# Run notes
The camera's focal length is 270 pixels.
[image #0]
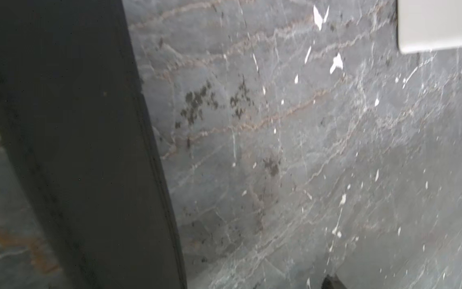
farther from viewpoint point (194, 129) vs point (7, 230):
point (194, 129)
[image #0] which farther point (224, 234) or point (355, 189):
point (355, 189)
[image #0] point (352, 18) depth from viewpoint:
14.2 cm
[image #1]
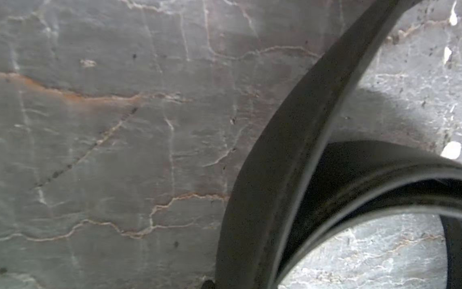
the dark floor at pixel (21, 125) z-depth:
8.1 cm
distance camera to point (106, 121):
8.5 cm
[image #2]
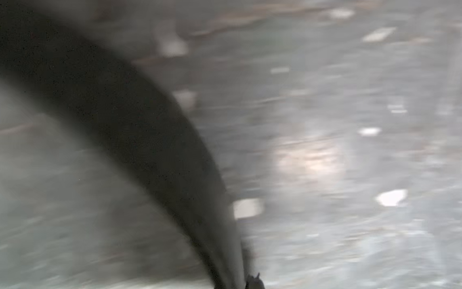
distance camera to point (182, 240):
8.9 cm
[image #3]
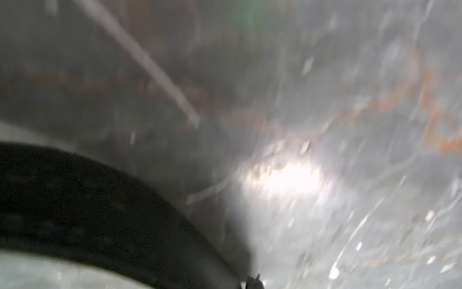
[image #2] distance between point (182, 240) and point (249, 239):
2.2 cm
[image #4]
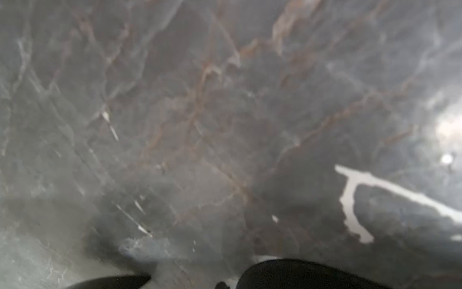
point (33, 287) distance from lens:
17.6 cm
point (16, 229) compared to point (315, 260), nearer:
point (315, 260)
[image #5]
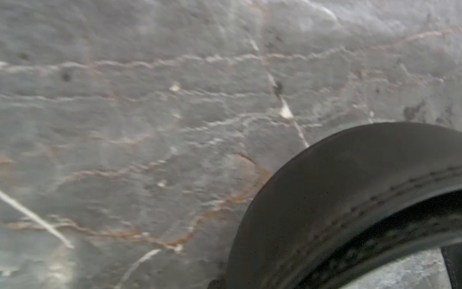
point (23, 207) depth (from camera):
7.2 cm
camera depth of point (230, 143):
8.5 cm
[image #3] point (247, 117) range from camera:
6.8 cm
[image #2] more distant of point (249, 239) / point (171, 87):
point (249, 239)
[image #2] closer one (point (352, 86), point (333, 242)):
point (352, 86)
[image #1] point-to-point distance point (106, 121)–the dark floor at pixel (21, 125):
2.3 cm
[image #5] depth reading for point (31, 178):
7.2 cm
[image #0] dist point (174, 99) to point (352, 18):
10.8 cm
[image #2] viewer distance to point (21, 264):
8.7 cm
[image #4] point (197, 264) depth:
10.0 cm
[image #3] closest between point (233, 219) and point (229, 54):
point (229, 54)
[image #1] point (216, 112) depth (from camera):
9.1 cm
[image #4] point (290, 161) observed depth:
6.5 cm
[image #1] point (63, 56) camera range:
8.0 cm
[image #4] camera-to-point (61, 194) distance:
10.4 cm
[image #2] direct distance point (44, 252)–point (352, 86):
10.3 cm
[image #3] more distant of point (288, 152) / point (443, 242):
point (443, 242)
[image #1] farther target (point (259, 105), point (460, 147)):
point (460, 147)
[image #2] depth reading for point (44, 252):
8.6 cm
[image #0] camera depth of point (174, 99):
9.3 cm
